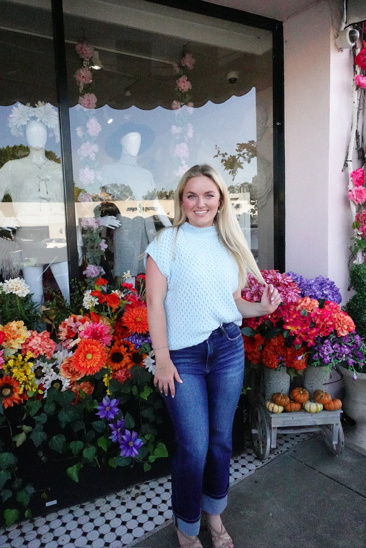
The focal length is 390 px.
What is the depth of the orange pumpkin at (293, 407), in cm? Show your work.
Edges: (284, 407), (301, 406)
True size ≈ 9.7 cm
Size in the image = √((301 − 284)² + (407 − 406)²) = 17 px
Depth = focal length × true size ÷ size in the image = 390 × 9.7 ÷ 17 = 222.5 cm
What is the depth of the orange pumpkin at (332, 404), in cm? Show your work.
Edges: (323, 405), (342, 405)
True size ≈ 10.5 cm
Size in the image = 342 − 323 = 19 px
Depth = focal length × true size ÷ size in the image = 390 × 10.5 ÷ 19 = 215.5 cm
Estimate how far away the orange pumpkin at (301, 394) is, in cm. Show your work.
Edges: (291, 395), (309, 395)
True size ≈ 10.4 cm
Size in the image = 309 − 291 = 18 px
Depth = focal length × true size ÷ size in the image = 390 × 10.4 ÷ 18 = 225.3 cm
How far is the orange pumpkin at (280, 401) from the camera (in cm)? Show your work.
Edges: (272, 396), (289, 402)
True size ≈ 10.4 cm
Size in the image = √((289 − 272)² + (402 − 396)²) = 18 px
Depth = focal length × true size ÷ size in the image = 390 × 10.4 ÷ 18 = 225.3 cm
